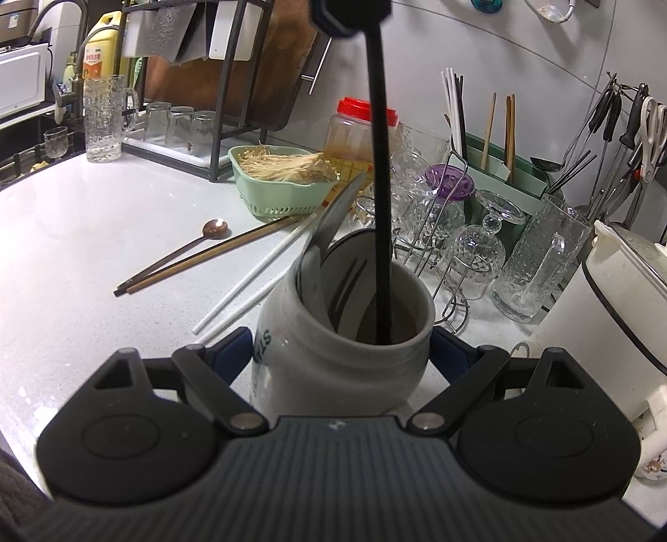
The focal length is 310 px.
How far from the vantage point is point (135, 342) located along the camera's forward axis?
20.2 centimetres

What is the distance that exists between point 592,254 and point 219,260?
0.38 meters

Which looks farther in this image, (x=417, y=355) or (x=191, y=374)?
(x=417, y=355)

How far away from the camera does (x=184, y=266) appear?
0.941ft

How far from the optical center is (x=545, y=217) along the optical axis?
0.30 metres

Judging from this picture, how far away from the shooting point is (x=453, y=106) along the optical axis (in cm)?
35.4

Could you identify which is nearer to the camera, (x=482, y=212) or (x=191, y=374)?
(x=191, y=374)

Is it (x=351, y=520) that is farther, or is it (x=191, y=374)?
(x=191, y=374)

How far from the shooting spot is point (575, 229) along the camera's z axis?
10.75 inches

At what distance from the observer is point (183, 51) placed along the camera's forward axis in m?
0.38

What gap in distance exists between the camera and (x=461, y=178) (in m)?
0.30

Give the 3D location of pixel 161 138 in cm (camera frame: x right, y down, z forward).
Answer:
(-34.7, -23.3, 50.5)

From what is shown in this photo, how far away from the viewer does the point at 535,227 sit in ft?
1.04

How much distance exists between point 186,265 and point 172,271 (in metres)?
0.02

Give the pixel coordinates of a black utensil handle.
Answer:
[381,200]

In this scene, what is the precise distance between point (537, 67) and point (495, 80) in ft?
0.28

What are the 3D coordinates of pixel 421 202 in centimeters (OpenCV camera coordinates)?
(8.9, -5.7, 31.6)

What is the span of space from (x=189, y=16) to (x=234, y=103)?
0.602 feet

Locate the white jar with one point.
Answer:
(342, 333)
